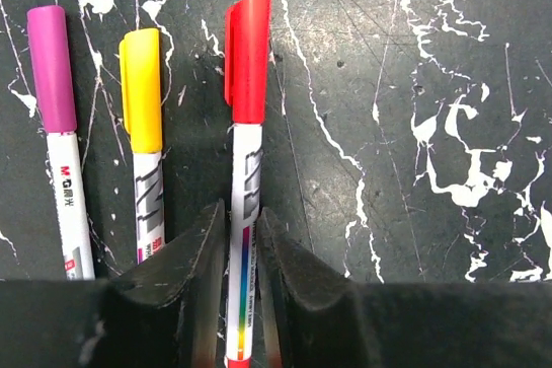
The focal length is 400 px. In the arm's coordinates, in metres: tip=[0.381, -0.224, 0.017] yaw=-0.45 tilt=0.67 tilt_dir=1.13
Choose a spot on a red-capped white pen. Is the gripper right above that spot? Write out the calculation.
Red-capped white pen: at (247, 161)
Going straight down, the gripper lands at: (239, 214)
Offset right in the image ≈ 0.003 m
Offset up in the image ≈ 0.023 m
Image right, in the arm's axes = (cos(yaw), sin(yaw)) = (cos(-0.45), sin(-0.45)) = (0.900, -0.435)
Image up, in the arm's axes = (-sin(yaw), cos(yaw)) = (0.435, 0.900)
Move = offset right × image right + offset up × image up = 0.003 × (0.900, -0.435) + 0.023 × (0.435, 0.900) = (0.013, 0.019) m
Goal = tip + move = (0.381, -0.224) + (0.013, 0.019) = (0.394, -0.205) m
Distance to move = √(0.013² + 0.019²) = 0.023 m
Lined up (within 0.02 m)? 0.023 ≥ 0.02, so no
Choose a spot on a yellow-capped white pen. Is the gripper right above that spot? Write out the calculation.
Yellow-capped white pen: at (143, 109)
Going straight down, the gripper lands at: (239, 214)
Offset right in the image ≈ -0.033 m
Offset up in the image ≈ 0.040 m
Image right, in the arm's axes = (cos(yaw), sin(yaw)) = (cos(-0.45), sin(-0.45)) = (0.900, -0.435)
Image up, in the arm's axes = (-sin(yaw), cos(yaw)) = (0.435, 0.900)
Move = offset right × image right + offset up × image up = -0.033 × (0.900, -0.435) + 0.040 × (0.435, 0.900) = (-0.012, 0.050) m
Goal = tip + move = (0.381, -0.224) + (-0.012, 0.050) = (0.369, -0.174) m
Distance to move = √((-0.012)² + 0.050²) = 0.051 m
Lined up (within 0.02 m)? 0.051 ≥ 0.02, so no
